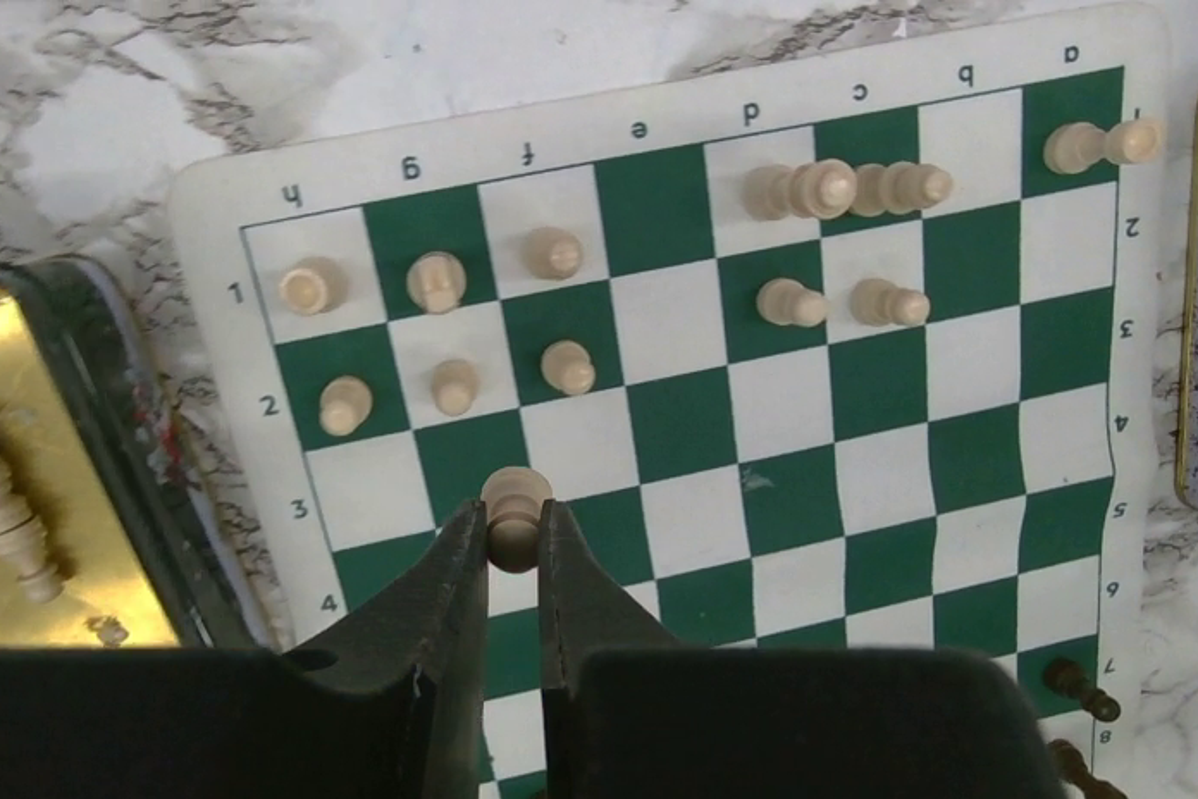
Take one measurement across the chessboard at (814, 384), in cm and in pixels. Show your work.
Actual span ≈ 34.1 cm
Edges: (215, 369), (1147, 393)
Span in pixels = √((1147 - 215)² + (393 - 369)²) = 932 px
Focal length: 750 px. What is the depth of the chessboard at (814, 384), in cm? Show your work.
Depth = focal length · actual span / span in pixels = 750 · 34.1 / 932 = 27.4 cm
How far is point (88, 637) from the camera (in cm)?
25.6
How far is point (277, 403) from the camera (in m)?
0.24
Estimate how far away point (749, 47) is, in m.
0.23
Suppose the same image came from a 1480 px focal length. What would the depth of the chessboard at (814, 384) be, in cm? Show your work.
Depth = focal length · actual span / span in pixels = 1480 · 34.1 / 932 = 54.2 cm
